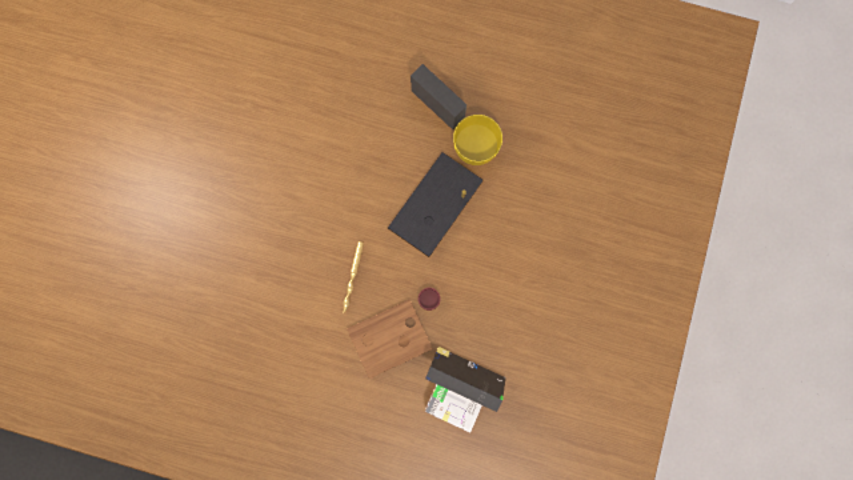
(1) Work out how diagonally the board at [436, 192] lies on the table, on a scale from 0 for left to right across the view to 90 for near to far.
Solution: Approx. 55°
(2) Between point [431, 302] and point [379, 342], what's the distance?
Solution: Approx. 9.5 centimeters
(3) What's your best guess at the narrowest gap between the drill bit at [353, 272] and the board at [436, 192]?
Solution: Approx. 4.1 centimeters
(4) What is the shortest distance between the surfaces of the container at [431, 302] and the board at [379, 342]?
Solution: Approx. 0.9 centimeters
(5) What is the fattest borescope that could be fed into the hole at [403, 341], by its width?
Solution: Approx. 1.7 centimeters
